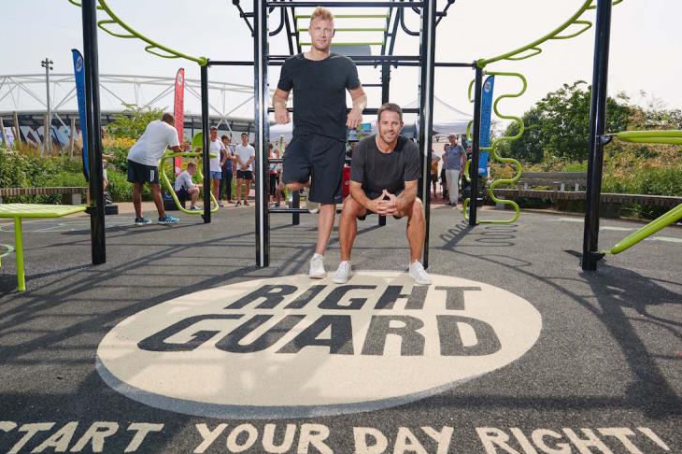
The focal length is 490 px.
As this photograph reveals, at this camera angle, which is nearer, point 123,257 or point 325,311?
point 325,311

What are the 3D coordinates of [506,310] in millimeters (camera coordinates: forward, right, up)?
(2572, 867, -438)

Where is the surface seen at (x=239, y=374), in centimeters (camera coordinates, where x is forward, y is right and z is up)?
(175, -37, -53)

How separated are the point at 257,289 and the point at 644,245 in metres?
3.80

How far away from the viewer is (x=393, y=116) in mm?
3059

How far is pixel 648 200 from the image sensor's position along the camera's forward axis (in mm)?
7001

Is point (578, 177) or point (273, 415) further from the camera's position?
point (578, 177)

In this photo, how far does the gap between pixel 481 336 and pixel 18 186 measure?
9746 millimetres

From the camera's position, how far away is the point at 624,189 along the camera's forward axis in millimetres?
8546

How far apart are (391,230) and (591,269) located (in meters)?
2.57

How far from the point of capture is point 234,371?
177cm

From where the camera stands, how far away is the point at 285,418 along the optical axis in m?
1.44

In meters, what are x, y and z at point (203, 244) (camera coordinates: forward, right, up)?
(4.82, -1.37, -0.17)

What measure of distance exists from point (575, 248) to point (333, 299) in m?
2.90

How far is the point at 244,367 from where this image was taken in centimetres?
181

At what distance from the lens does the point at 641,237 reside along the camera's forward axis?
3.09 m

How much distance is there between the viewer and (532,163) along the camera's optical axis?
39.9 m

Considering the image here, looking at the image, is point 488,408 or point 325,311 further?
point 325,311

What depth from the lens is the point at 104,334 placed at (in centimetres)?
216

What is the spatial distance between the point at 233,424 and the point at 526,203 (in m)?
9.65

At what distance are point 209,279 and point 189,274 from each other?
0.26 meters

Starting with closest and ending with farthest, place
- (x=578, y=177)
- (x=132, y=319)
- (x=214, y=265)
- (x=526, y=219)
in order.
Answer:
(x=132, y=319), (x=214, y=265), (x=526, y=219), (x=578, y=177)

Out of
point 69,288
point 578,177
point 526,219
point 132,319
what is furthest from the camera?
point 578,177
